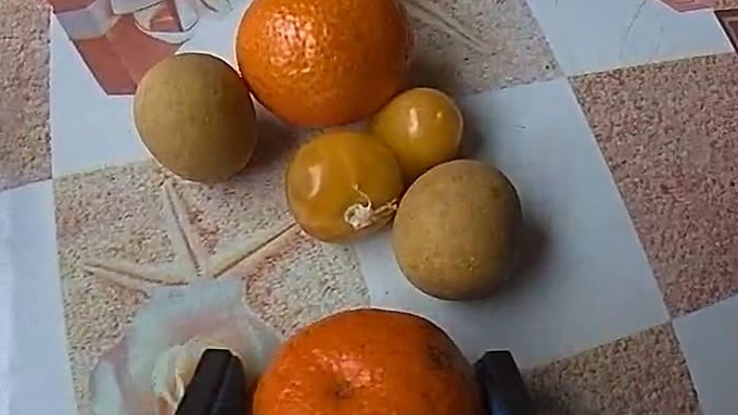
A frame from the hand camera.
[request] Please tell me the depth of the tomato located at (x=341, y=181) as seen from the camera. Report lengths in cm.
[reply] It's about 12.6 centimeters away.
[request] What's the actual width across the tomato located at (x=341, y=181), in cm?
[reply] That'd be about 2.2 centimeters.
